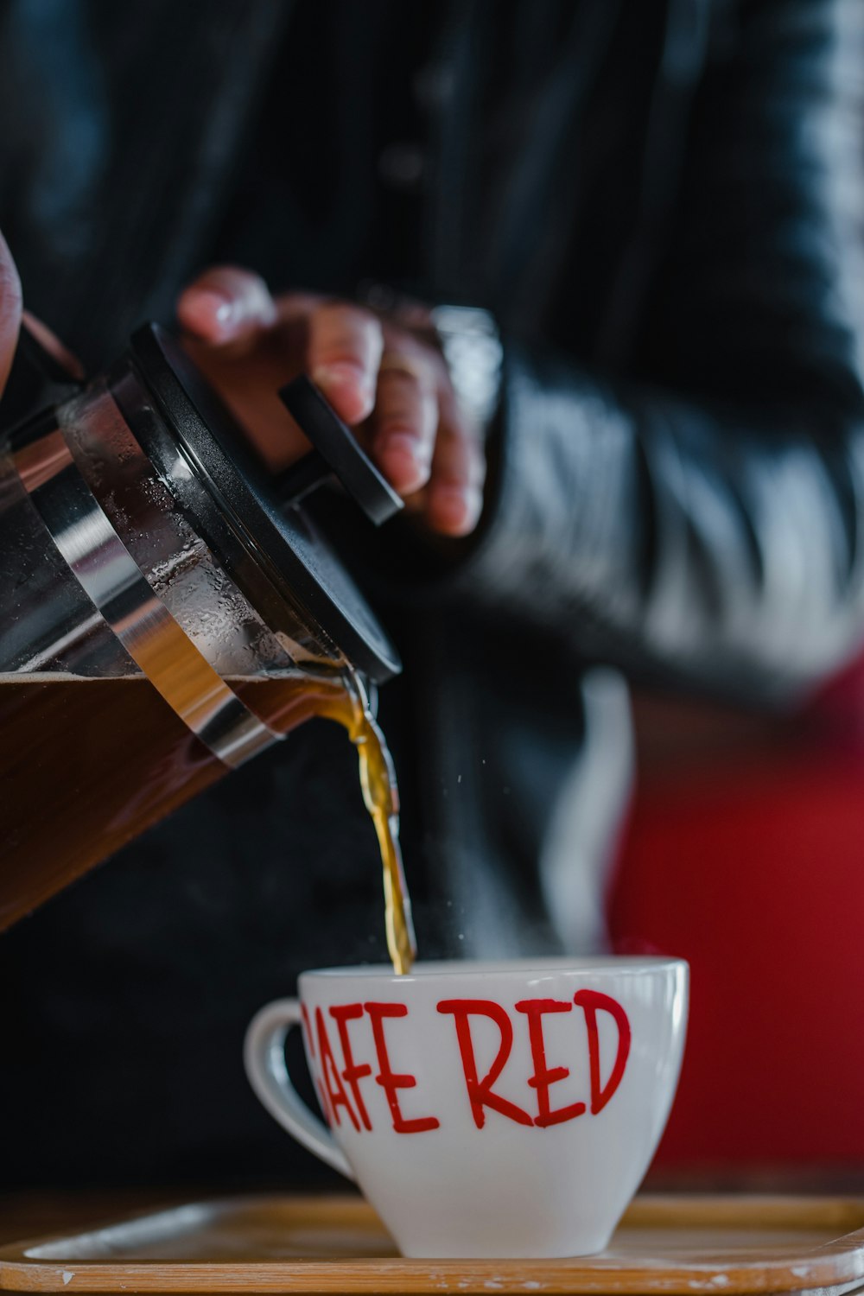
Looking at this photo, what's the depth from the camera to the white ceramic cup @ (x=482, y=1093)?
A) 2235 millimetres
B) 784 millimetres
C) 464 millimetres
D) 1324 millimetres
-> C
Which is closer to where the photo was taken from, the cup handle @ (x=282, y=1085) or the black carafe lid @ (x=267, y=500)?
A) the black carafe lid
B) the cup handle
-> A
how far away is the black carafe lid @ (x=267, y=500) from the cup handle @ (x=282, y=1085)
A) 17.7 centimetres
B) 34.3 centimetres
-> A
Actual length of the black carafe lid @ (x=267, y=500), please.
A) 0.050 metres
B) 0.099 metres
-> B
